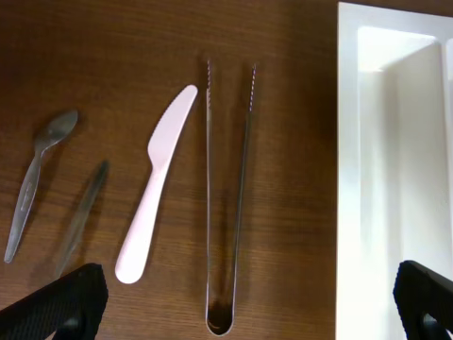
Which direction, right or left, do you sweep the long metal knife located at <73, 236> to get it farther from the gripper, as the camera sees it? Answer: left
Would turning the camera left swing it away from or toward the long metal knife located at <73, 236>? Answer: toward
